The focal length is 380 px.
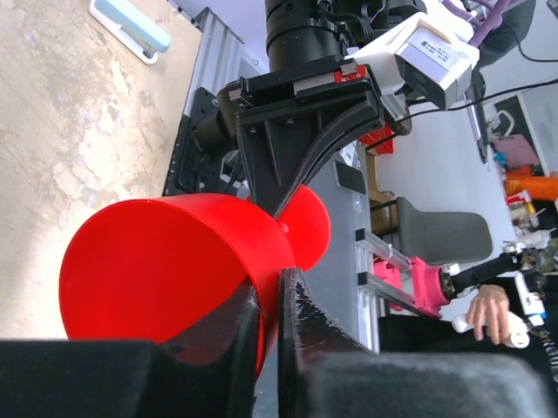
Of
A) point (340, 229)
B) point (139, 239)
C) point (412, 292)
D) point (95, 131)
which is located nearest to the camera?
point (139, 239)

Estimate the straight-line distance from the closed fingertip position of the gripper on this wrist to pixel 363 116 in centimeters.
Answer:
15.0

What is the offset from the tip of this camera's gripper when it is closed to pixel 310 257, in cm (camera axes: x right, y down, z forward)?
(2.4, 1.0, 13.0)

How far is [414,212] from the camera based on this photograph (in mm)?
2494

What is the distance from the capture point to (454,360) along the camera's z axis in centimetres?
3.2

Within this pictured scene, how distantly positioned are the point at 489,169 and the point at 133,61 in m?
2.582

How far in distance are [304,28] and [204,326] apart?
0.772 ft

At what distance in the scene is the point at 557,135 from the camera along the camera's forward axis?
8.240 feet

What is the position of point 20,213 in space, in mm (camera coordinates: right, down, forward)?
(-259, 5, 387)

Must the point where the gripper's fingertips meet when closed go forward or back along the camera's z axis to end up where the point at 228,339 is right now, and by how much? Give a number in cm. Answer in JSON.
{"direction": "back", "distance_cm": 6.7}

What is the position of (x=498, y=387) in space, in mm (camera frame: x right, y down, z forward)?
(19, 15, 30)

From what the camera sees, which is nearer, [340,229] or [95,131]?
[95,131]

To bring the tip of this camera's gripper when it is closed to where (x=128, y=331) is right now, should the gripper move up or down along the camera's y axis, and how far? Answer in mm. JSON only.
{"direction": "down", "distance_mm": 18}

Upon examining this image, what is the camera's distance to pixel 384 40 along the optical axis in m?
0.236

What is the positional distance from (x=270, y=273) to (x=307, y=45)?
0.190m

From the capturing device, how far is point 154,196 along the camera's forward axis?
51.8 centimetres

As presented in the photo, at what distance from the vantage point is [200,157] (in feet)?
1.929

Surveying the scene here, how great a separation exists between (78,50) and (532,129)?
3.033 meters

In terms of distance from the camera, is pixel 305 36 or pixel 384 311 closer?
pixel 305 36

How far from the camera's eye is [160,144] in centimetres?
55.0

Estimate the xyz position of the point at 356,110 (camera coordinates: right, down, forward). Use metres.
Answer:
(0.051, -0.065, 0.246)

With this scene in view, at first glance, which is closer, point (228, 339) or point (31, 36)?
point (228, 339)

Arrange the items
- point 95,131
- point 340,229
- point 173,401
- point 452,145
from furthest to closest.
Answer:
point 452,145 > point 340,229 > point 95,131 > point 173,401

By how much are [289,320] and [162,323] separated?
7.0 cm

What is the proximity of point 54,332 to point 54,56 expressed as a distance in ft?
1.063

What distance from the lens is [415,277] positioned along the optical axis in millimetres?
1045

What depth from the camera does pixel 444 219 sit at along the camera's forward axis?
2.515 m
